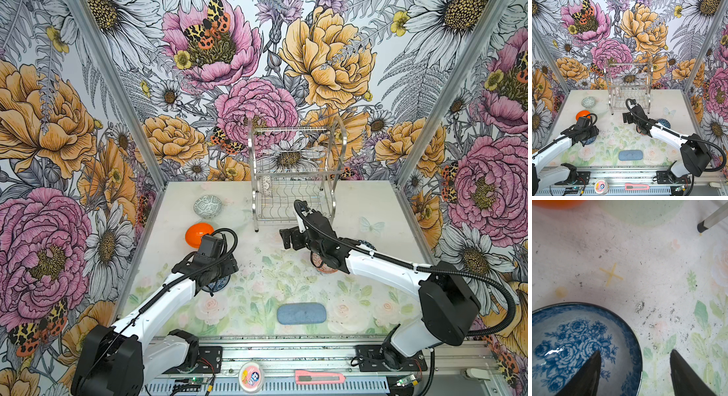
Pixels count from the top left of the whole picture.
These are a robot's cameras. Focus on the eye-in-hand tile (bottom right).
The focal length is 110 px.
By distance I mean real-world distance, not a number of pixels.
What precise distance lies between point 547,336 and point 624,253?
0.128 metres

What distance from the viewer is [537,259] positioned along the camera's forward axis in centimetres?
12.9

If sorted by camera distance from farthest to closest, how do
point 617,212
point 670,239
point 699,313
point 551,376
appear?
point 699,313 > point 670,239 > point 617,212 > point 551,376

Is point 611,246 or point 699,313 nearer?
point 611,246

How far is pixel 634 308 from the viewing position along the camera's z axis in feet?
0.529

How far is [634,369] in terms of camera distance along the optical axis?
11.2cm

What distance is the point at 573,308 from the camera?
0.095 metres

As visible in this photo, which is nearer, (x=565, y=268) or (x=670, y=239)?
(x=565, y=268)

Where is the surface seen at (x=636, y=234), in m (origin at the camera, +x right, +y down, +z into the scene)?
(0.010, -0.088, 0.159)

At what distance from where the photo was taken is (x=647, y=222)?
0.163 metres

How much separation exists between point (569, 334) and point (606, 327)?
4.1cm

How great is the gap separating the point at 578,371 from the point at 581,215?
0.158m

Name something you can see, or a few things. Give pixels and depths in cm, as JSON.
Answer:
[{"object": "blue floral bowl", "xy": [564, 335], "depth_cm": 12.8}]

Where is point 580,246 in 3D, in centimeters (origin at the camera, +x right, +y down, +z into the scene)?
(-6.2, -6.1, 14.0)

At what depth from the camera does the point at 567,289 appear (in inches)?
5.43

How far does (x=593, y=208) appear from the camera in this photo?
0.142 m

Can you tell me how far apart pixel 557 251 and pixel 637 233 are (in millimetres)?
107

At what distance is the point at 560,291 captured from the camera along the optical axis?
0.136 metres
